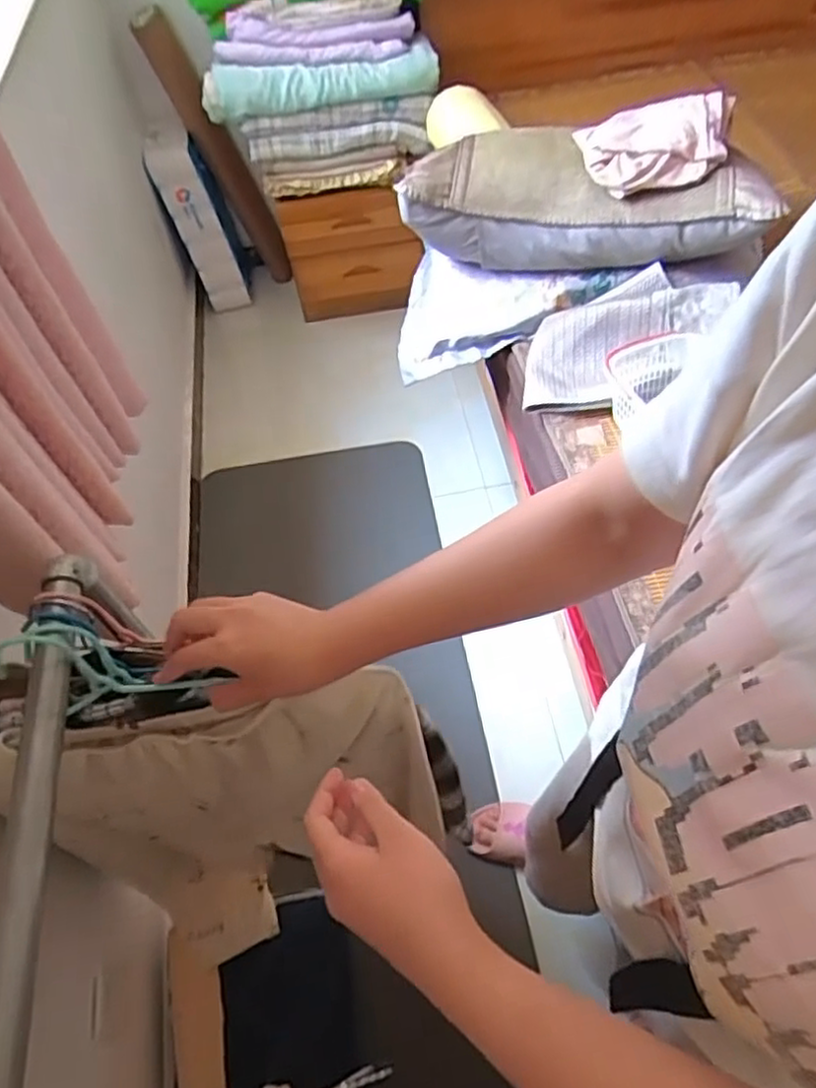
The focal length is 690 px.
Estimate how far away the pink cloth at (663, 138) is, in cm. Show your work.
Opposite edges: (572, 138), (734, 100)
Physical size ~ 28.4 cm
Size in pixels = sqrt((734 - 572)**2 + (138 - 100)**2) = 166 px
Depth = focal length * physical size / size in pixels = 690 * 28.4 / 166 = 118.0 cm
